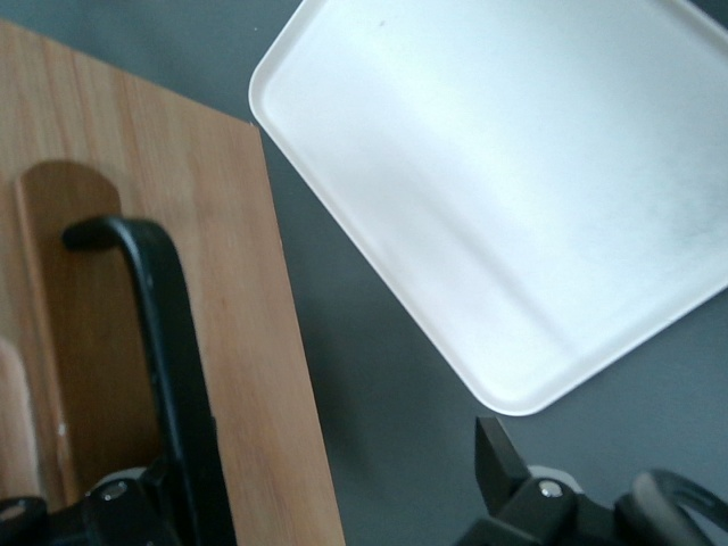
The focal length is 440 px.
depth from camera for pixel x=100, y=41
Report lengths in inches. 20 in
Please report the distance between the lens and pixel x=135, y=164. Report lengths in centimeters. 17 cm
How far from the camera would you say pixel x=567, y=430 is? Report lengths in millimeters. 316 mm
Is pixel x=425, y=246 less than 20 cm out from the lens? no
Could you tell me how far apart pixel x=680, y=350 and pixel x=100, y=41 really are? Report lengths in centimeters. 65 cm
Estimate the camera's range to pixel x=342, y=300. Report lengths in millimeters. 395 mm
